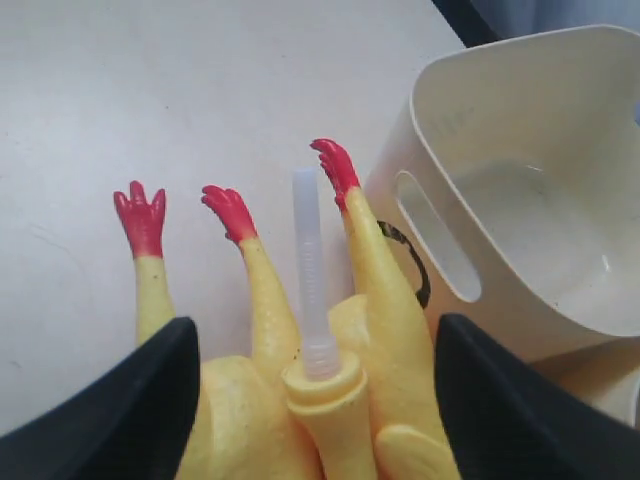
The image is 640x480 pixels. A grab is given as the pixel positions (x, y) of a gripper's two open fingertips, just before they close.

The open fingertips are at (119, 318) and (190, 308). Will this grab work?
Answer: Yes

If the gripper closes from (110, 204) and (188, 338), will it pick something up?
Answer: Yes

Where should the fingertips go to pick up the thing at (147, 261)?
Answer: [[107, 275], [187, 267]]

